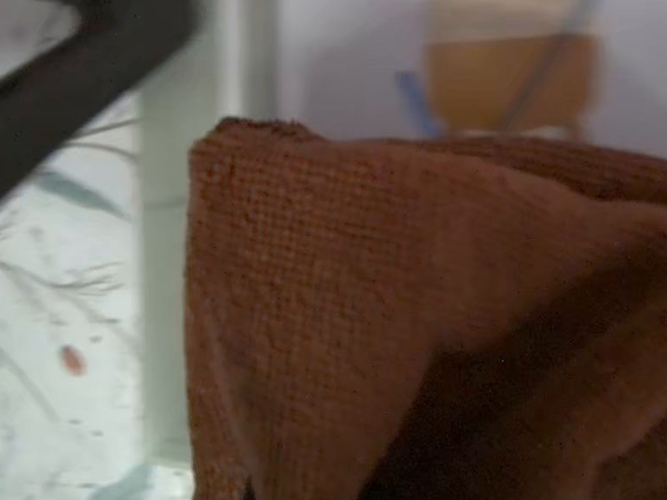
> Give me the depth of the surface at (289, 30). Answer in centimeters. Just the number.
12.3
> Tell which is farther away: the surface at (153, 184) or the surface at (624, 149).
surface at (153, 184)
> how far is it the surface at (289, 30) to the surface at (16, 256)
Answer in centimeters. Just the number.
9.1
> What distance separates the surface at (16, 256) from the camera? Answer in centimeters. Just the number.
15.0
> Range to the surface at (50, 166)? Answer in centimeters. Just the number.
14.3
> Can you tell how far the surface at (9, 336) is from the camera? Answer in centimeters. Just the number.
15.4
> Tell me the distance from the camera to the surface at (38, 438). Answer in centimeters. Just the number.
15.8
